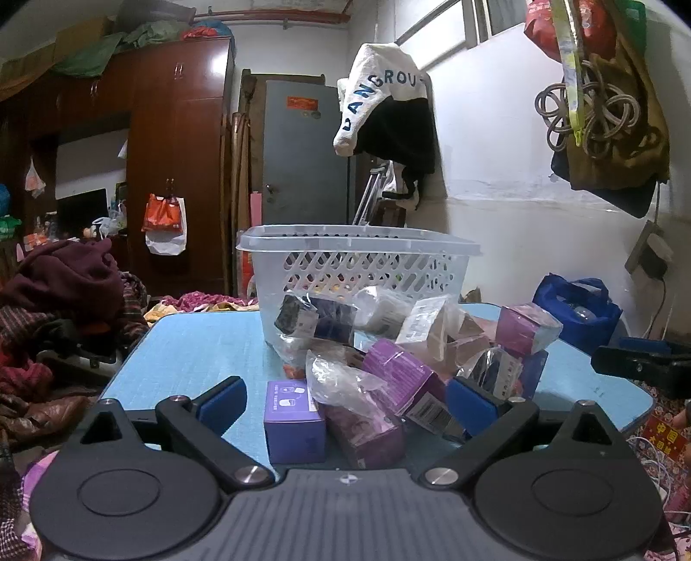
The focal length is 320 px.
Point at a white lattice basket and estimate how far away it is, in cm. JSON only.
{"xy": [359, 263], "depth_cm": 33.8}
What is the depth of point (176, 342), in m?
0.361
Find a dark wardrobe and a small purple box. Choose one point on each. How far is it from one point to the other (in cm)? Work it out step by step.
Dark wardrobe: pixel (172, 151), depth ≈ 195.6 cm
Small purple box: pixel (293, 421), depth ≈ 18.6 cm
Difference in the image plane ≈ 175.6 cm
Depth difference = 195.6 - 18.6 = 177.0 cm
Distance = sqrt(difference in the image plane^2 + depth difference^2) = sqrt(175.6^2 + 177.0^2) = 249.3 cm
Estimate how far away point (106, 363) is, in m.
0.708
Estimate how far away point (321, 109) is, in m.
2.434
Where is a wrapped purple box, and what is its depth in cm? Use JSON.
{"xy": [367, 423], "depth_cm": 18.4}
